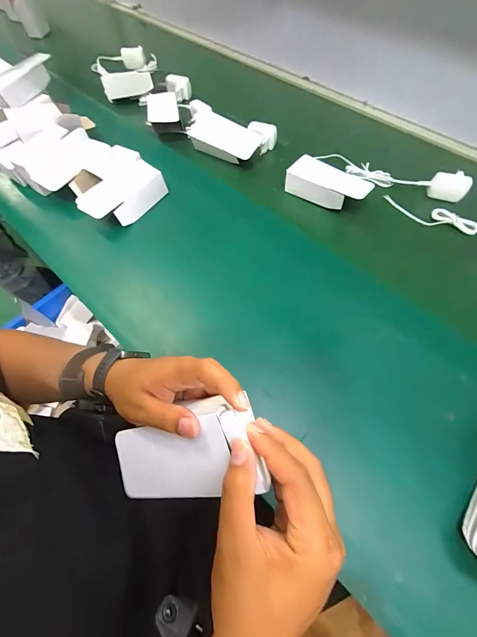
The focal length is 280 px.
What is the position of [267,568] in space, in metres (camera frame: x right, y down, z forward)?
(0.016, 0.144, 0.160)

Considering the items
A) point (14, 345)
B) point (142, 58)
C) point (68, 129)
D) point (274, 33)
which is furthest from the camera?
point (274, 33)

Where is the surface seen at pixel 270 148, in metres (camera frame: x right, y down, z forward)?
(0.068, -0.363, 0.592)

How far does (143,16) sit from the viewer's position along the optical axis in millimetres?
967

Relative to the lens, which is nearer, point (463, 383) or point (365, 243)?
point (463, 383)

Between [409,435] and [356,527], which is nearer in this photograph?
[356,527]

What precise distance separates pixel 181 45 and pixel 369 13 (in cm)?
68.2

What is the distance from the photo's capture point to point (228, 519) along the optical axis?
0.172 metres

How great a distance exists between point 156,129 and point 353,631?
1.342 m

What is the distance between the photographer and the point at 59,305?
0.925 m

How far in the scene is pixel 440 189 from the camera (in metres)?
0.517

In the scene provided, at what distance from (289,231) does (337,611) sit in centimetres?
97.9

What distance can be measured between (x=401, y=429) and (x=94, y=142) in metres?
0.733

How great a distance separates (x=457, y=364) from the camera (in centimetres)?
38.0

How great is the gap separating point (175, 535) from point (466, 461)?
364mm

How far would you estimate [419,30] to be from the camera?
3.401 feet

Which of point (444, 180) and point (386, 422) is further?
point (444, 180)

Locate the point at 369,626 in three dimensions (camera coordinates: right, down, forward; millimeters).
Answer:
(342, 800, 723)

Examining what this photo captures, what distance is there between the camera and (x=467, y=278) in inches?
17.55

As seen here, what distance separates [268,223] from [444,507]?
46.8 cm

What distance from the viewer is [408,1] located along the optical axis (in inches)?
36.40

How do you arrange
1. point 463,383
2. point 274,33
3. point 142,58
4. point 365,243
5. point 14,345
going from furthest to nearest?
point 274,33, point 142,58, point 365,243, point 463,383, point 14,345

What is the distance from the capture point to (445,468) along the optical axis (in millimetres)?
342
